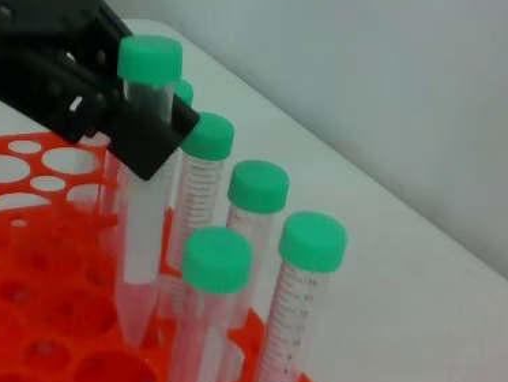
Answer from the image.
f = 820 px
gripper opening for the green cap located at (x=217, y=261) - 1.9cm
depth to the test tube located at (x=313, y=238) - 25.2cm
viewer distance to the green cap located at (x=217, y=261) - 23.0cm
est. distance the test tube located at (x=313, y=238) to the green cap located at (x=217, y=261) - 3.8cm
